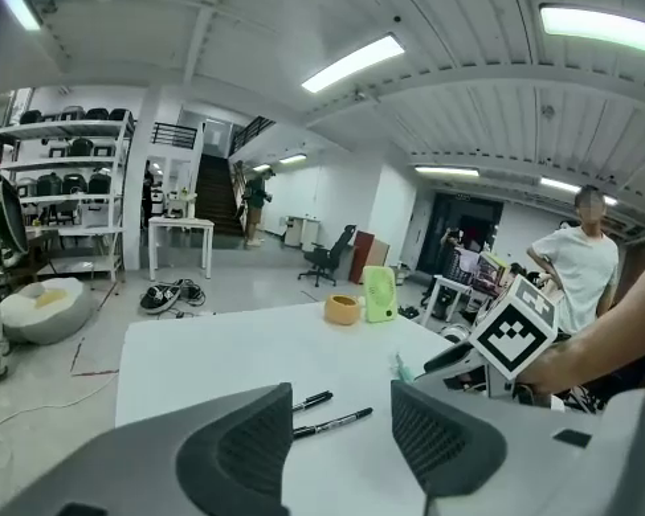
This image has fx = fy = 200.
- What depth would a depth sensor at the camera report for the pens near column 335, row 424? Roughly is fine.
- It's roughly 0.2 m from the lens.
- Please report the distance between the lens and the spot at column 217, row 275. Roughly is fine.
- Its depth is about 2.7 m.
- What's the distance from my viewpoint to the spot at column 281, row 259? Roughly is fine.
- The camera is 3.8 m from the spot at column 281, row 259.
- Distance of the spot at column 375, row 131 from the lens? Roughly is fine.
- Roughly 3.3 m from the viewpoint.
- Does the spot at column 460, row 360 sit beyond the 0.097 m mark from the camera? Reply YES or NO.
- YES
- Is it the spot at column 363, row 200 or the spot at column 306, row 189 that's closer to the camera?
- The closer one is the spot at column 363, row 200.
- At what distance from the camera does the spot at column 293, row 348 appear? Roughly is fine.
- 0.4 m.
